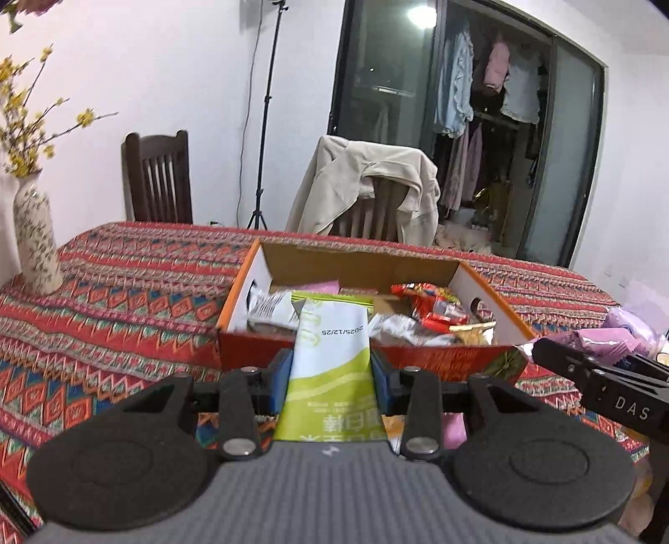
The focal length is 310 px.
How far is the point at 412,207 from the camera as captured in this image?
1.178 m

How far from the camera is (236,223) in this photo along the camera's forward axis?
5.792 ft

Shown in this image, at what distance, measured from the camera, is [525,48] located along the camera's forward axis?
6.261ft

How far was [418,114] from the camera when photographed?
1.813m

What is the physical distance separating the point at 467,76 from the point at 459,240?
181.1 centimetres

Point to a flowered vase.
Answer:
(36, 239)

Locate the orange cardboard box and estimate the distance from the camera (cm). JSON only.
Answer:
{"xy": [435, 362], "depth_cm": 26.8}

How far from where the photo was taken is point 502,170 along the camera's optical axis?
3339 millimetres

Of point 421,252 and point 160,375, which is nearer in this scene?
point 160,375

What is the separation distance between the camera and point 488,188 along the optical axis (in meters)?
3.518

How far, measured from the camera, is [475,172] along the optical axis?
2896 millimetres

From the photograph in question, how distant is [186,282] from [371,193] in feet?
2.938

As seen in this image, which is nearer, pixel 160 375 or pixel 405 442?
pixel 405 442

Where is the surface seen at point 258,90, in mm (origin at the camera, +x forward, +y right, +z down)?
(1480, -409, -1050)

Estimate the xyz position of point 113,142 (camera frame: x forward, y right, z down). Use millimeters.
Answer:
(605, -564, -352)

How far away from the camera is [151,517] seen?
0.107 feet

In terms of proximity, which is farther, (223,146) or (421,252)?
(223,146)

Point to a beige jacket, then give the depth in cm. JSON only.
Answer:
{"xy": [368, 188], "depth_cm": 117.3}

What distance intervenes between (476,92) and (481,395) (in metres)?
3.186

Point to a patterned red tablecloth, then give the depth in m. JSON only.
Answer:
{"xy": [105, 301], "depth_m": 0.353}

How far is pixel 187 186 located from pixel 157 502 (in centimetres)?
119.9
